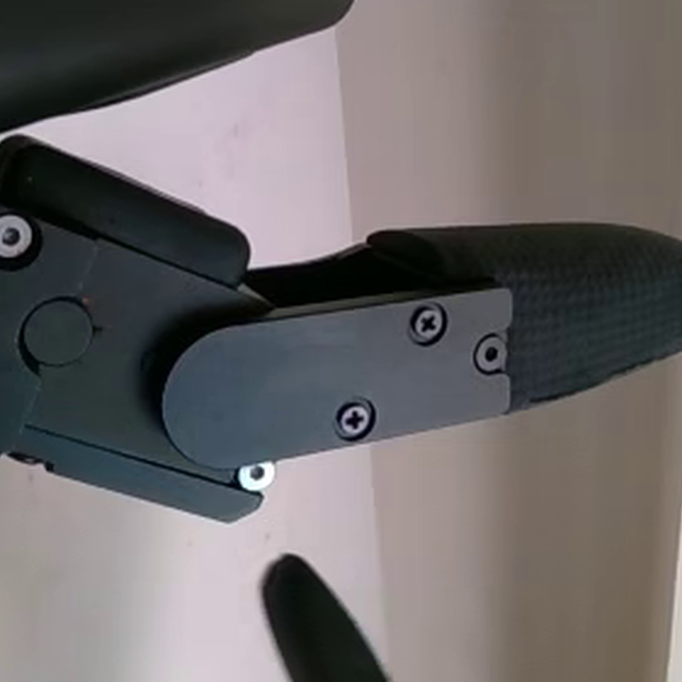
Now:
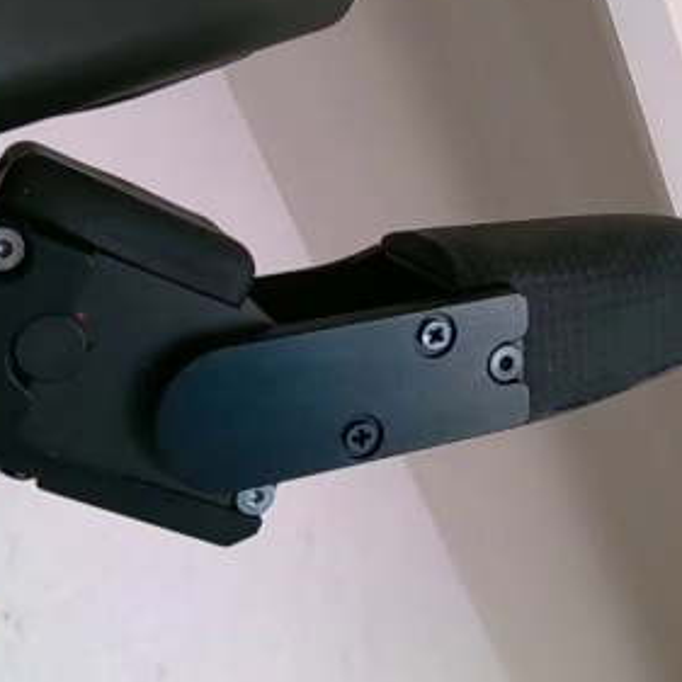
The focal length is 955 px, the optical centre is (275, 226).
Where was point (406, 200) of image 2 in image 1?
[445, 131]
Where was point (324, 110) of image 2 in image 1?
[397, 15]
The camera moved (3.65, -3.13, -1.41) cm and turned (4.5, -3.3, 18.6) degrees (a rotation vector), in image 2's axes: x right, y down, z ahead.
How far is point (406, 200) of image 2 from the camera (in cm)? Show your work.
Same point in image 1: (445, 131)
Lens distortion: small
Corrected for the turn = (445, 131) rotated by (-4.5, 3.3, -18.6) degrees = (473, 146)
Shift in x = 473 - 406 = 67 px
Pixels from centre = 473 - 275 = 198 px
Depth = (focal length * move right - pixels from centre * move ahead) / shift = (955 * 3.65 - 198 * (-1.41)) / 67 = (3485.75 - (-279.18)) / 67 = 3764.93 / 67 = 56.2 cm
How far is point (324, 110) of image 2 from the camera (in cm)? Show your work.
Same point in image 1: (397, 15)
Lens distortion: small
Corrected for the turn = (397, 15) rotated by (-4.5, 3.3, -18.6) degrees = (389, 54)
Shift in x = 389 - 324 = 65 px
Pixels from centre = 389 - 275 = 114 px
Depth = (focal length * move right - pixels from centre * move ahead) / shift = (955 * 3.65 - 114 * (-1.41)) / 65 = (3485.75 - (-160.74)) / 65 = 3646.49 / 65 = 56.1 cm
